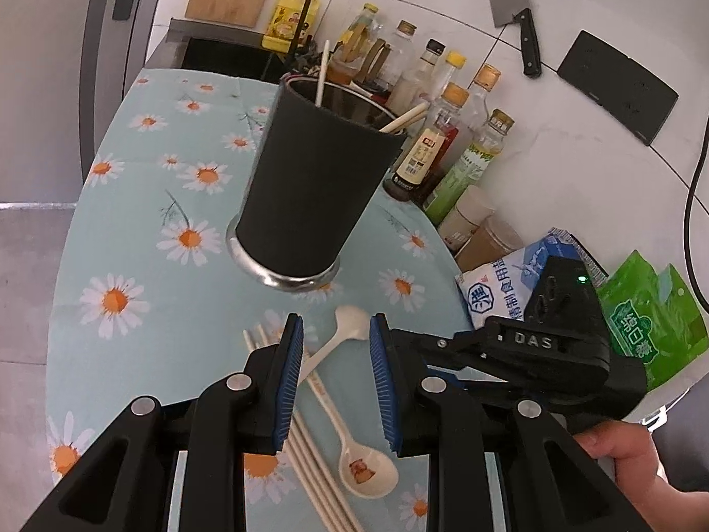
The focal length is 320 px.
### Compute the real length of the dark round holder.
[A] 108 millimeters
[B] 195 millimeters
B

### More than 130 millimeters wide: is that true of the dark round holder?
[A] No
[B] Yes
A

### What depth would a depth sensor at the camera report for the white spoon at pixel column 352, row 320?
[A] 84 millimeters
[B] 152 millimeters
[C] 276 millimeters
[D] 502 millimeters
C

### How far does the dark round holder at pixel column 324, row 161 sit from the white spoon at pixel column 352, row 320?
[A] 293 millimeters
[B] 203 millimeters
[C] 141 millimeters
[D] 423 millimeters
C

